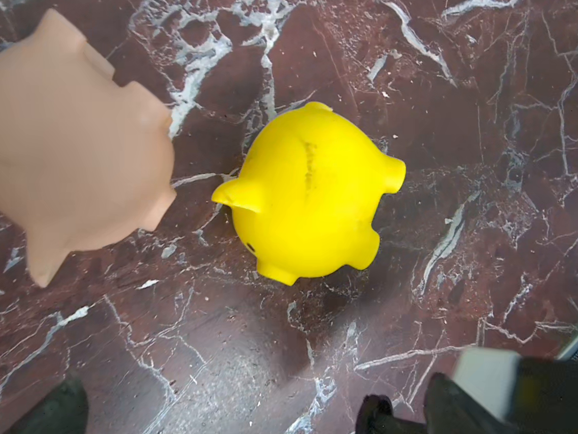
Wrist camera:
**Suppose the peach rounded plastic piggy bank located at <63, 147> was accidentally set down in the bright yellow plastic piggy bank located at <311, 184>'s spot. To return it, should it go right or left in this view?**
left

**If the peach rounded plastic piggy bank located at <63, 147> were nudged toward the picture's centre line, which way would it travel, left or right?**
right

